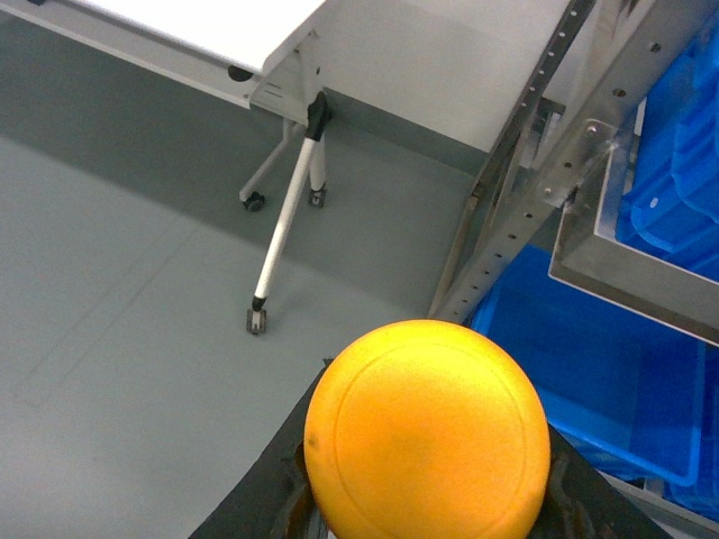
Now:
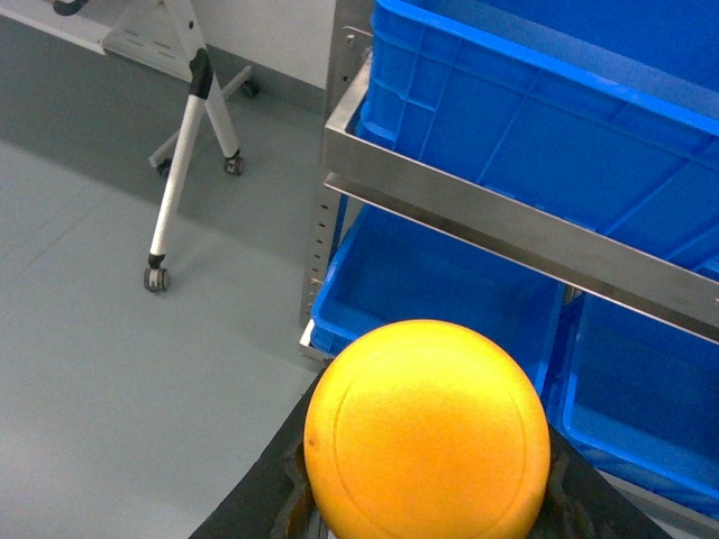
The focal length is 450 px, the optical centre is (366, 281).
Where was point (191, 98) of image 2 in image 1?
[307, 141]
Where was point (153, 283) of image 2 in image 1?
[256, 326]
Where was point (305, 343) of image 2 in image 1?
hidden
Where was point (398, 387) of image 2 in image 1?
moved
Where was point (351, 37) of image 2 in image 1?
[592, 129]
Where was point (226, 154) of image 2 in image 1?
[313, 187]
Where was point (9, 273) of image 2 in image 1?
[109, 314]
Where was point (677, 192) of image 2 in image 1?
out of view
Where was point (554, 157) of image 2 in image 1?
out of view
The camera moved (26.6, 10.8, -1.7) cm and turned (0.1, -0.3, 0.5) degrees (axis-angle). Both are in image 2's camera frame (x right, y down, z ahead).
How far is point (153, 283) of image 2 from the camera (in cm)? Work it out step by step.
Match in image 1: (256, 326)
Lens distortion: small
Without the rotation = (256, 326) rotated by (-0.1, 0.3, -0.5) degrees = (259, 328)
Shift in x = 259 - 153 = 106 px
Pixels from centre = 259 - 366 = -107 px
Depth = (focal length * move right - pixels from centre * move ahead) / shift = (450 * 26.6 - (-107) * (-1.7)) / 106 = (11970 - 181.9) / 106 = 11788.1 / 106 = 111.2 cm
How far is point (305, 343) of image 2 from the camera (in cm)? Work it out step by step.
Match in image 1: hidden, so can't triangulate
Estimated depth ≈ 90.2 cm
